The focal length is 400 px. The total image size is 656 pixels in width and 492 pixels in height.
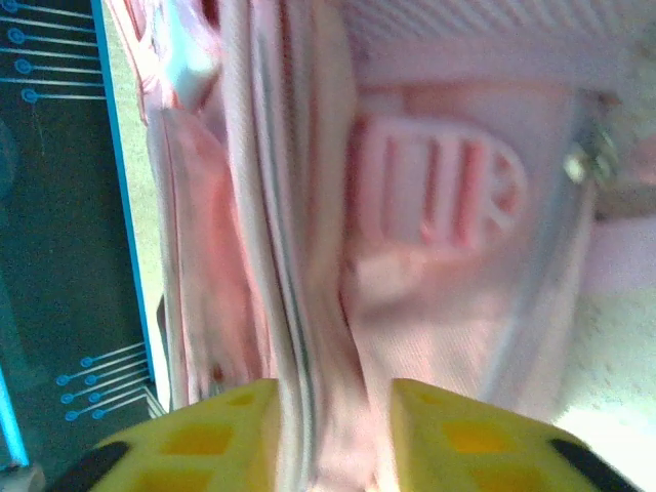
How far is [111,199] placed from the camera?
0.655m

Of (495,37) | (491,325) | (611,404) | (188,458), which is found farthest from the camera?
(611,404)

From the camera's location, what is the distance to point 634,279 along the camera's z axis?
0.478ft

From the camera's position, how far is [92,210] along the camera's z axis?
0.641 m

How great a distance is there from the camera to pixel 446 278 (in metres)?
0.141

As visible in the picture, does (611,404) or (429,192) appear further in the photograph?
(611,404)

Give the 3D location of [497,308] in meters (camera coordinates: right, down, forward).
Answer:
(0.060, 0.021, 0.143)

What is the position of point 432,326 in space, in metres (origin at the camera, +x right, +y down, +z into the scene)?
(0.037, 0.027, 0.144)

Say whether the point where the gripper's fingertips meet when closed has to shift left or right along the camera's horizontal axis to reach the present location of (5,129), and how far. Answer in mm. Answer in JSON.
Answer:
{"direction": "left", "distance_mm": 444}

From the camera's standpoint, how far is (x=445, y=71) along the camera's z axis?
0.124 meters

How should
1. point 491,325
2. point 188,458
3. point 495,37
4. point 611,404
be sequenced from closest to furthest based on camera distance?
point 188,458 < point 495,37 < point 491,325 < point 611,404

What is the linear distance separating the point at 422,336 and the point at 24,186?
650 millimetres

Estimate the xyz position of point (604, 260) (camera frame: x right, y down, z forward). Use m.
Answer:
(0.101, 0.004, 0.146)

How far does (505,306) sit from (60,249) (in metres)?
0.681

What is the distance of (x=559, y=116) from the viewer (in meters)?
0.126

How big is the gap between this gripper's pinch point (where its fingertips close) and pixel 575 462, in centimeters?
5.0

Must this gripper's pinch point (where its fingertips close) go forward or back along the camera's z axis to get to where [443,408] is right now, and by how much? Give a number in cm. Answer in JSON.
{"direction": "back", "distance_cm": 1.9}

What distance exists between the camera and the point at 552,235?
13.8 cm

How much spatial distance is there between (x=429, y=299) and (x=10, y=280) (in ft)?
2.215

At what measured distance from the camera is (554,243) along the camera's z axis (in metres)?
0.139

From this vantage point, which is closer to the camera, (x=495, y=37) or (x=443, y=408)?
(x=443, y=408)

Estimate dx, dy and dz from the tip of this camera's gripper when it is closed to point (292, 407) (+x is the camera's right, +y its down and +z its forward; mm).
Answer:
(-12, 12, 26)

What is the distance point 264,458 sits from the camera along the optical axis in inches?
2.88

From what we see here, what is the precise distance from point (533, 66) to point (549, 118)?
1.7cm

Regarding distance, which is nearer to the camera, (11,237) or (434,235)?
(434,235)

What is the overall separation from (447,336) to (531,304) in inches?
1.27

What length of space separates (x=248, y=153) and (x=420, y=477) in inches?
3.27
